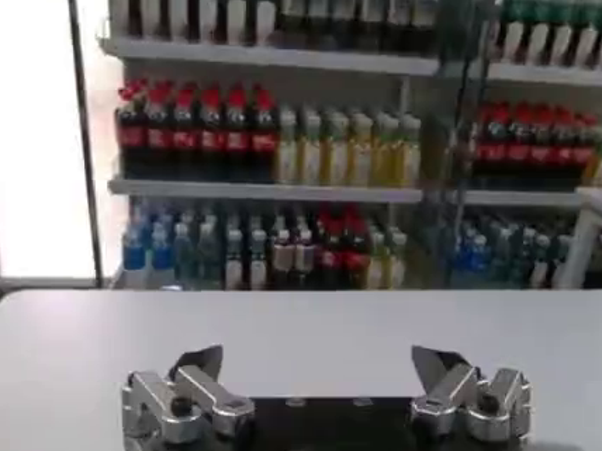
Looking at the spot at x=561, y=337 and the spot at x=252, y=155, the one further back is the spot at x=252, y=155.
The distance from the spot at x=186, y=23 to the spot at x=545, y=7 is three feet.
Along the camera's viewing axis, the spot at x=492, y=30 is four feet out.
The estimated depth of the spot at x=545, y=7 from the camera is four feet.
